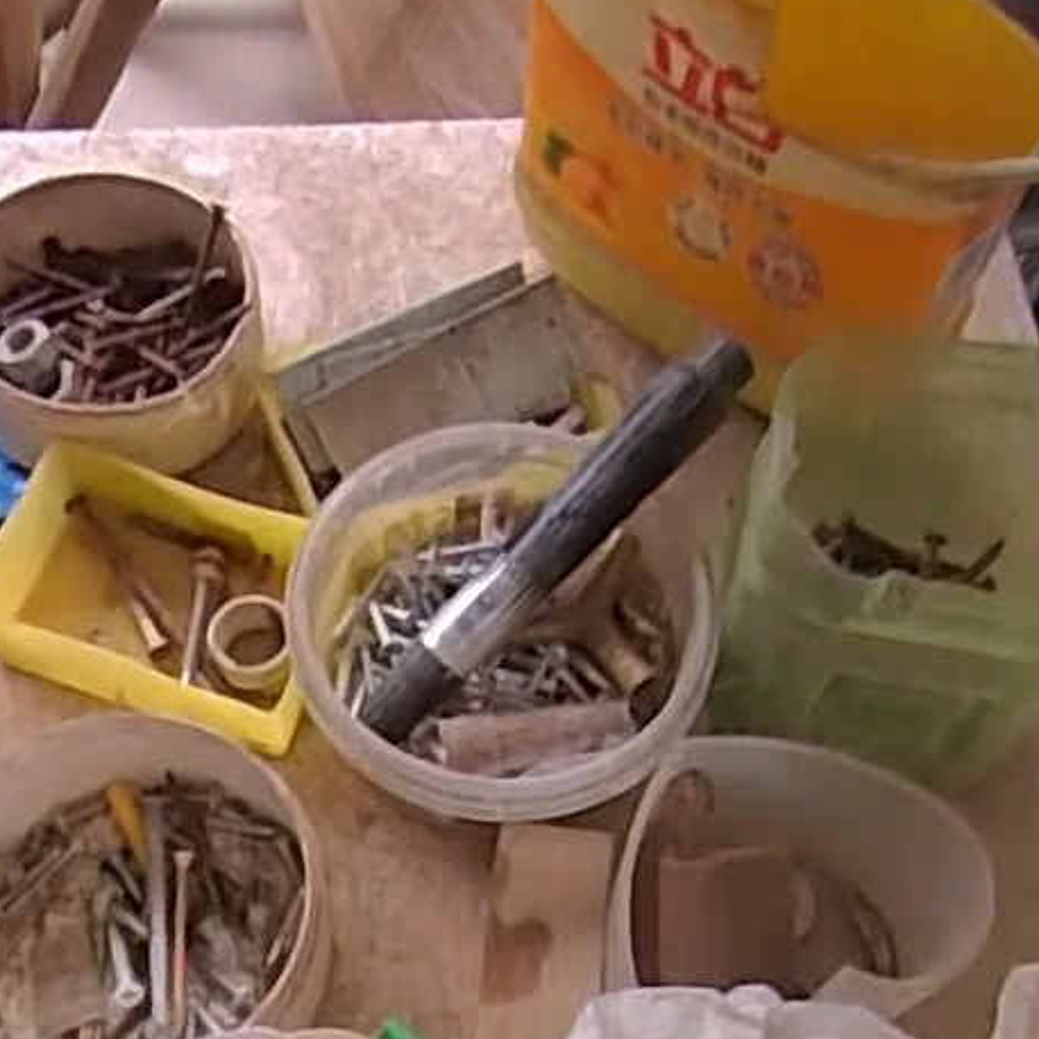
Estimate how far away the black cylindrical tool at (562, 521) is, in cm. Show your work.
Edges: (742, 345), (367, 727)
Actual span across the view: about 13.9 cm
Apparent span = sqrt((742 - 367)^2 + (727 - 345)^2) = 535 px
Focal length: about 1440 px
Depth = focal length * actual span / apparent span = 1440 * 13.9 / 535 = 37.4 cm
